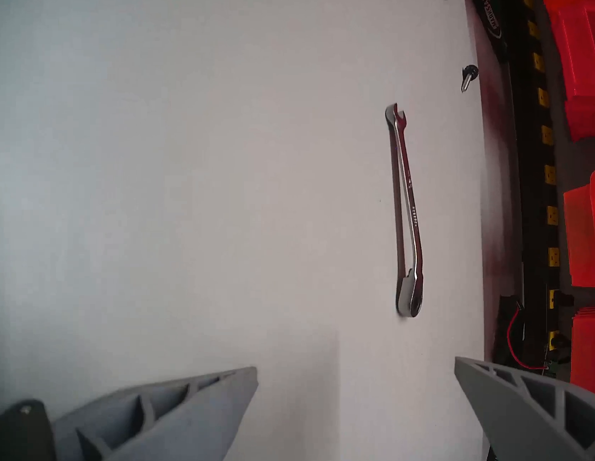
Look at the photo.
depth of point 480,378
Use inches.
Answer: Around 3.2 in.
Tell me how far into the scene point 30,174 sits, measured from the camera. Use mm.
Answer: Around 79 mm.
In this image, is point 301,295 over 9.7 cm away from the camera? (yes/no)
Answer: Yes.
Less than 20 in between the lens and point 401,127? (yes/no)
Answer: Yes.
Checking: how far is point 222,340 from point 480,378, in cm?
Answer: Around 7.8 cm.
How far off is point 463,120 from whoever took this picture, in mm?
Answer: Around 308 mm.
